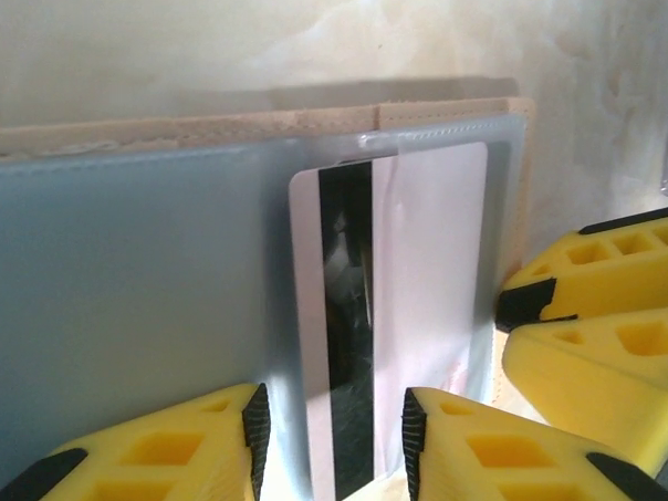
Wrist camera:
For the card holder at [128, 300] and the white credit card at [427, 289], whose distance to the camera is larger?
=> the white credit card
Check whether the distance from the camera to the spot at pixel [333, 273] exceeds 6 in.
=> no
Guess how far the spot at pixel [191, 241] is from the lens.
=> approx. 3.0 in
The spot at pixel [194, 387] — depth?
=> approx. 3.2 in
